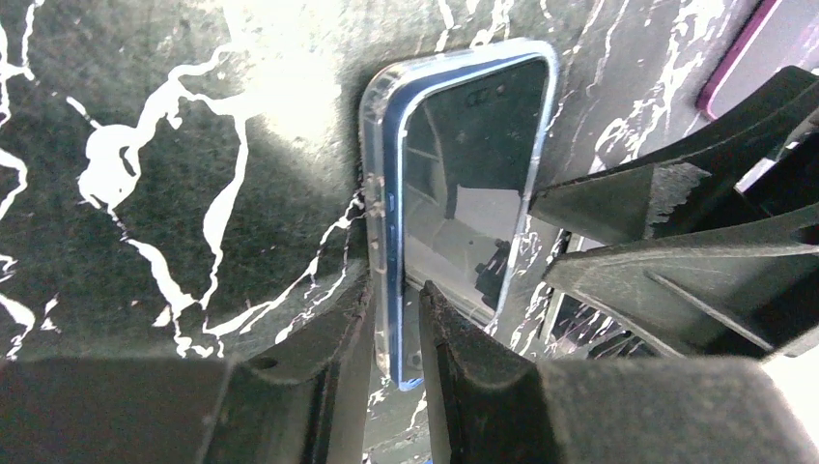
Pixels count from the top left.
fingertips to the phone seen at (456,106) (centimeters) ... 6.4
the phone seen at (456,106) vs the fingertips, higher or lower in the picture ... higher
